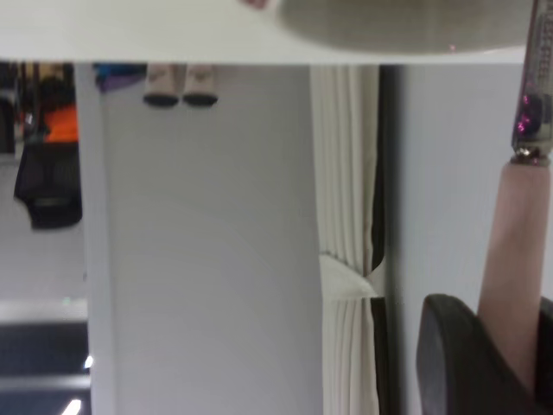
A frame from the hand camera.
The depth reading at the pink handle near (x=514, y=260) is 0.4 feet.
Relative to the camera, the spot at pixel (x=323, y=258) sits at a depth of 3.9 feet.
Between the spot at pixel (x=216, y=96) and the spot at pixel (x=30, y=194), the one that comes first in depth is the spot at pixel (x=216, y=96).
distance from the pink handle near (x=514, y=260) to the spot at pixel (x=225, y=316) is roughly 4.4 feet
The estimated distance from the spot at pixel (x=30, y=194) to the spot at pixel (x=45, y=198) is 0.3 feet.
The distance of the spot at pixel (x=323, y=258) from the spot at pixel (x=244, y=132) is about 1.4 feet.
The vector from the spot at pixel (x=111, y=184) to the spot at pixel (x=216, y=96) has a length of 1.2 feet.
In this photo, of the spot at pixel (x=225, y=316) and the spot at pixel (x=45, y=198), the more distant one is the spot at pixel (x=45, y=198).
